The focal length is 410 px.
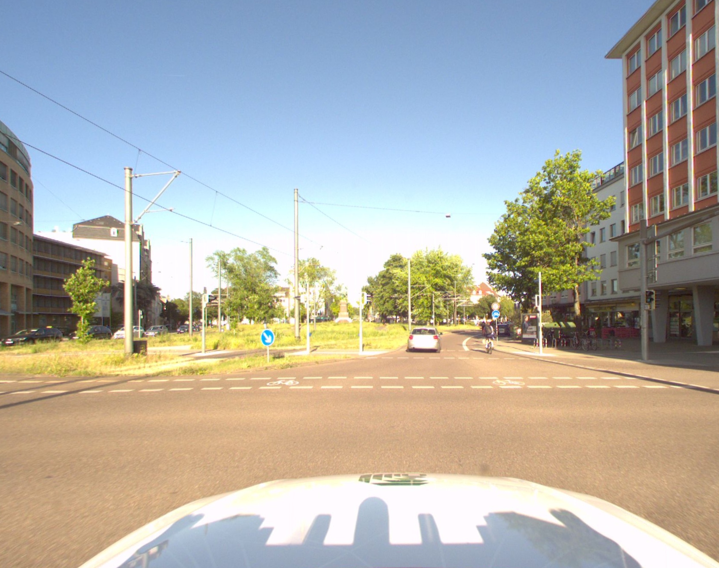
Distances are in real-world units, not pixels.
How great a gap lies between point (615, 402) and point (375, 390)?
472 cm

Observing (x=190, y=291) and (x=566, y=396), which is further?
(x=190, y=291)

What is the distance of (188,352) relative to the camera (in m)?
22.5

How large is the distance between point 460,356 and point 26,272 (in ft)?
216

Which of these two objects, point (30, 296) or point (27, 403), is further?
point (30, 296)

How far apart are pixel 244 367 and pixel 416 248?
223 feet

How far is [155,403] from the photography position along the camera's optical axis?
8.06m

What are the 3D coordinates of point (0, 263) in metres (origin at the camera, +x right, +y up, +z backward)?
(-42.15, 2.17, -52.43)

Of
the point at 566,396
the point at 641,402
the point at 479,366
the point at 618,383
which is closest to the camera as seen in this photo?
the point at 641,402

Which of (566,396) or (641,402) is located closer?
(641,402)

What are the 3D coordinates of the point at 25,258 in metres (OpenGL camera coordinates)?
(-45.34, 3.16, -60.49)

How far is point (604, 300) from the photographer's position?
42.4 meters

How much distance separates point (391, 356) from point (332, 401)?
38.3 feet

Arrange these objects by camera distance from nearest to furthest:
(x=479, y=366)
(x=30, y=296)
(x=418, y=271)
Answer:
1. (x=479, y=366)
2. (x=30, y=296)
3. (x=418, y=271)

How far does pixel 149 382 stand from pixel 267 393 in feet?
14.2

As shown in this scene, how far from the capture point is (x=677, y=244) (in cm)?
2586

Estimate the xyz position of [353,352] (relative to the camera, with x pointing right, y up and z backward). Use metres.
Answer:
(-0.28, -3.57, -21.66)

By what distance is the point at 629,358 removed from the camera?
18.2 metres

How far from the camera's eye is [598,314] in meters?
38.9

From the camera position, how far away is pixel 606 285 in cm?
4506

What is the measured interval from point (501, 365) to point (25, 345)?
3233cm

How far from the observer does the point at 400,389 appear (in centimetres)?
907

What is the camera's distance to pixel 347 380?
35.2 feet
